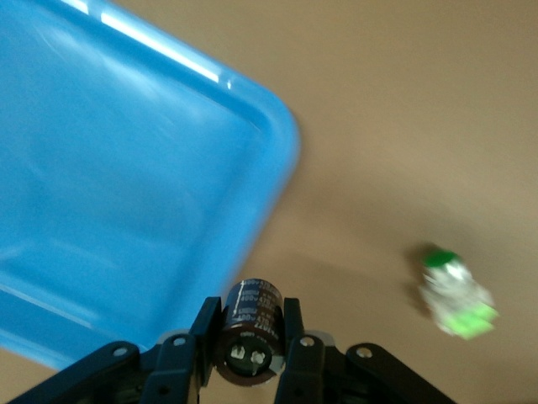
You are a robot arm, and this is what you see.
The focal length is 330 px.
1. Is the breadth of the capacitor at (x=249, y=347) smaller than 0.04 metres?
yep
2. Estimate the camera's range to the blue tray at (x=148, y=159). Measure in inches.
approximately 9.7 inches
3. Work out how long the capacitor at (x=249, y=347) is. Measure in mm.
approximately 49 millimetres
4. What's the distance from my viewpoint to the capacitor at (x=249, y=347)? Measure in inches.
approximately 5.1 inches
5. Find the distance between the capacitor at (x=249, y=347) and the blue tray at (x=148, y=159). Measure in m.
approximately 0.171 metres
